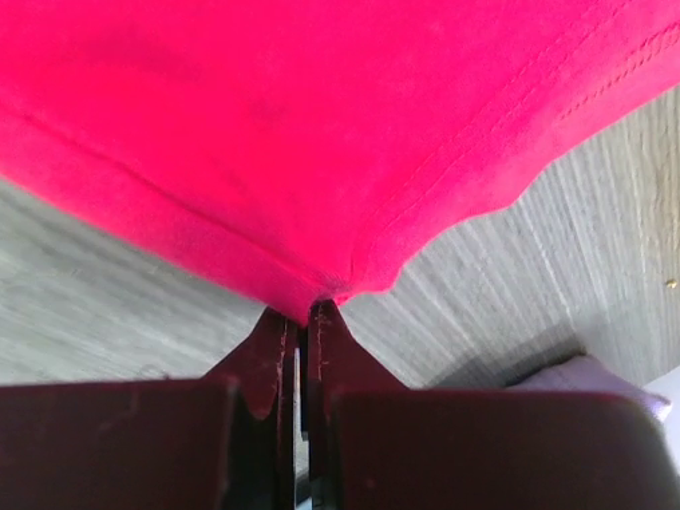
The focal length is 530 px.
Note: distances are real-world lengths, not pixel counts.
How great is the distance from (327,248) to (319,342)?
4.0cm

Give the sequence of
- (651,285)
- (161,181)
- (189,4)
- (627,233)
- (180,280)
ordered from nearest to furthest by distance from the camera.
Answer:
(189,4) < (161,181) < (180,280) < (627,233) < (651,285)

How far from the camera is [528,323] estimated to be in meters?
0.220

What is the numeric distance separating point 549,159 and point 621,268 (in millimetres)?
96

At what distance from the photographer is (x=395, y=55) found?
0.107 metres

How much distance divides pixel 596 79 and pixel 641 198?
0.238ft

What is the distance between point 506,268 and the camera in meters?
0.185

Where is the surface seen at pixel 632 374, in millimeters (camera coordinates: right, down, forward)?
(174, 71, 320)

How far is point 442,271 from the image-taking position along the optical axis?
0.560 ft

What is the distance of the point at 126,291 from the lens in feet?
0.416

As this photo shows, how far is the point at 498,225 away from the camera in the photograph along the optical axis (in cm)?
16.5

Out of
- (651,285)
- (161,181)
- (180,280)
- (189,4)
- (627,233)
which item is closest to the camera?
(189,4)

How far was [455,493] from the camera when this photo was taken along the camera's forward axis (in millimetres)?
31

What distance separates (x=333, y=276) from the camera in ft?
0.480

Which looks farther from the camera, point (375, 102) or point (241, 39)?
point (375, 102)

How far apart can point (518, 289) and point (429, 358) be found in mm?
43

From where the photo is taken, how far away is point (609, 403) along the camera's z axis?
0.035 m

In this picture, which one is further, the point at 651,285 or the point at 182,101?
the point at 651,285

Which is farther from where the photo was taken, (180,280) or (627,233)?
(627,233)

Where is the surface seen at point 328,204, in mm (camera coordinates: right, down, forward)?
(-3, -12, 128)

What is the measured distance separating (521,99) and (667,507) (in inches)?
4.36

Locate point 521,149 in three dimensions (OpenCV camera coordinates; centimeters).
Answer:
(4.7, -2.8, 13.8)
